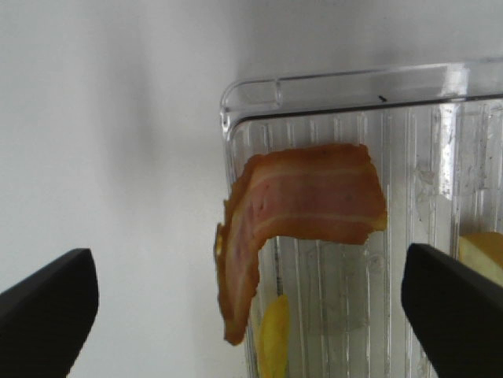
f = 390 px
For the fingertips to be even with the bacon strip near (320, 192), the arm must advance 0.069 meters.
Centering the tool tip on the bacon strip near (320, 192) calls for a sideways translation of 0.035 meters right.
